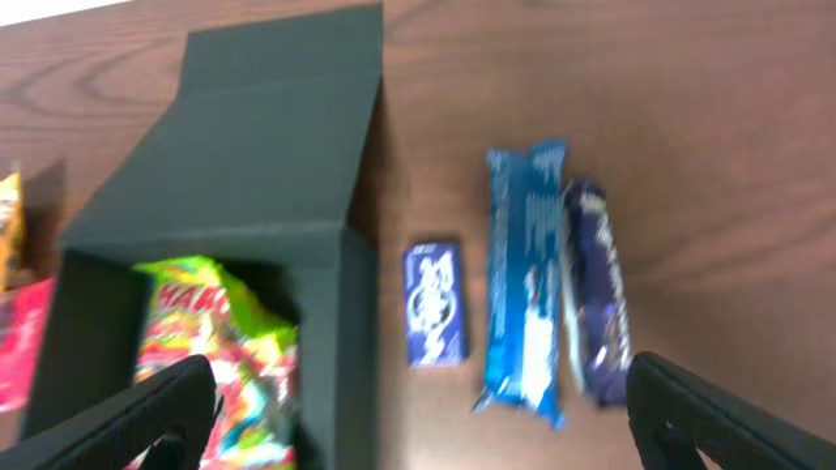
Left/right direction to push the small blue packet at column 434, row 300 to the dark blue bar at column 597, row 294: right.
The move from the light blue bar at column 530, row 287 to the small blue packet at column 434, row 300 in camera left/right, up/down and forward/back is 5.7 centimetres to the left, 1.2 centimetres down and 2.6 centimetres forward.
